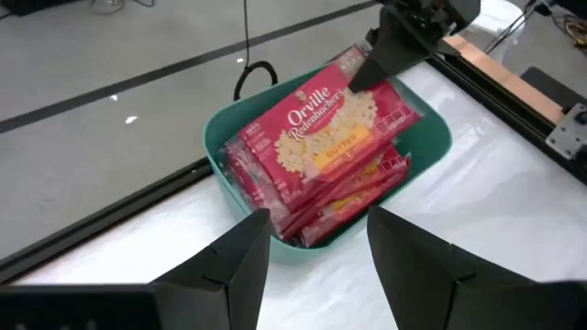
| more remote of the top bag at column 321, row 128 and the surface at column 419, row 200 | the surface at column 419, row 200 |
| Euclidean distance the top bag at column 321, row 128 to the surface at column 564, row 136 | 0.538 metres |
| the surface at column 564, row 136 observed depth | 0.558 metres |
| closer to camera (the surface at column 329, row 33 vs the surface at column 54, row 204) | the surface at column 54, row 204 |
| the surface at column 251, row 117 camera distance | 0.354 metres |
| the surface at column 251, row 117 / the surface at column 419, row 200 distance | 0.279 metres |
| measured depth of the surface at column 569, row 31 | 2.558 metres |
| dist the surface at column 569, row 31 to the surface at column 329, row 33 | 2.210 metres |
